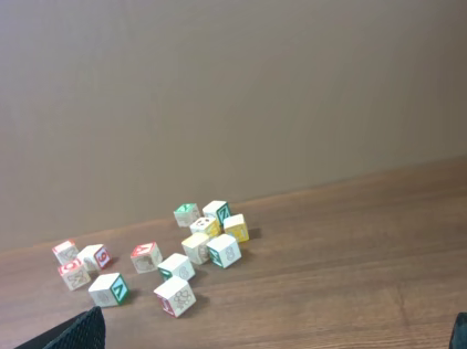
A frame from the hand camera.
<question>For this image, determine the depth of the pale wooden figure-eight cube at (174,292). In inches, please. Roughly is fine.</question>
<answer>about 16 in</answer>
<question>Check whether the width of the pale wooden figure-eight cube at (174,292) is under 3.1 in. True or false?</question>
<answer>true</answer>
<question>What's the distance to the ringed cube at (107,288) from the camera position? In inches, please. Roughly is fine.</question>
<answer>about 17 in</answer>
